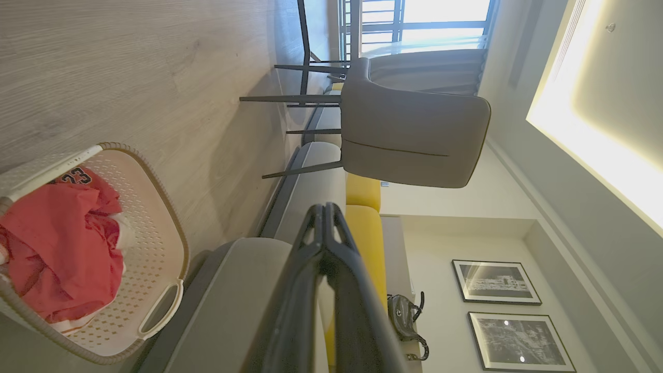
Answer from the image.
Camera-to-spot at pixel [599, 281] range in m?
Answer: 1.88
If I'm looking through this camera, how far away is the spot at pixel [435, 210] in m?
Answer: 2.79
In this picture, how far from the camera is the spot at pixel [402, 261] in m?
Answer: 2.32
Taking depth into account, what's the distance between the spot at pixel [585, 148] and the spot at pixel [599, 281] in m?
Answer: 1.09
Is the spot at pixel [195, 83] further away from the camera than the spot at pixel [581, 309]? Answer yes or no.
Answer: no
